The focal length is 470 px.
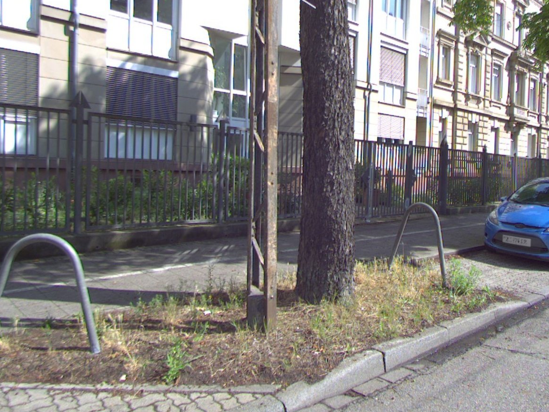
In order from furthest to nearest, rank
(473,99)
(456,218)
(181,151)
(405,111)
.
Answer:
1. (473,99)
2. (405,111)
3. (456,218)
4. (181,151)

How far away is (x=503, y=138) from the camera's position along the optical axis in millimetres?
28967

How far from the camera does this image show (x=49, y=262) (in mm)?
6478

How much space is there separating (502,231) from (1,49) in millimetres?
11728

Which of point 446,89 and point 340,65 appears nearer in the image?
point 340,65

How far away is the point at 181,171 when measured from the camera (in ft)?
26.9

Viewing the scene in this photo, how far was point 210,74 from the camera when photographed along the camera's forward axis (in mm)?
15360

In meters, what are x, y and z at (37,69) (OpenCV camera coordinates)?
(-5.88, -3.28, 12.02)

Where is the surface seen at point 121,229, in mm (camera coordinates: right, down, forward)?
(-2572, 365, 8251)

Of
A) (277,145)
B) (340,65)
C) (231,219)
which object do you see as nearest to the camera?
(277,145)

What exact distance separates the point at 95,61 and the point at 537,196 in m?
11.4

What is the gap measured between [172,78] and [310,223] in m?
11.0

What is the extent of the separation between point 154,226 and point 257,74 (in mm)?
4658

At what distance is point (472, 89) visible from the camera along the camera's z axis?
2668 centimetres

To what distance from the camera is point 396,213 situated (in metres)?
12.2

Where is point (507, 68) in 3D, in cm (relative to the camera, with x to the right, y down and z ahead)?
(1496, -851, 2872)

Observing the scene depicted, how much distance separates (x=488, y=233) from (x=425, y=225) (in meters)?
2.53

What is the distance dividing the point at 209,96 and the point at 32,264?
9.95 m

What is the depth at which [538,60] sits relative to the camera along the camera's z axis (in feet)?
49.9

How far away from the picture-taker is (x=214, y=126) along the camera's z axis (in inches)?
630

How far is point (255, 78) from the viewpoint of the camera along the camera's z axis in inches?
156

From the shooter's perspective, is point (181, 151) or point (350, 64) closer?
point (350, 64)

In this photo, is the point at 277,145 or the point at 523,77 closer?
the point at 277,145
